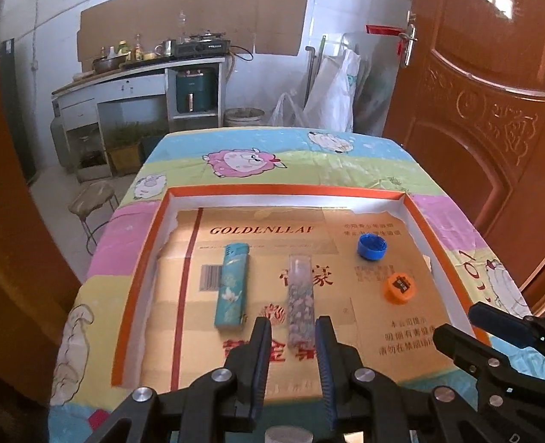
1. Need to know the nearer one: point (x=335, y=241) or the stool at (x=92, y=201). Tell me briefly.
point (x=335, y=241)
2. Need to know the nearer one: the orange-rimmed tray at (x=139, y=274) or the sheep-print cloth at (x=254, y=162). Tell me briefly.
the orange-rimmed tray
3. Need to know the nearer one: point (x=232, y=381) or the teal lighter at (x=232, y=284). Tell me briefly.
point (x=232, y=381)
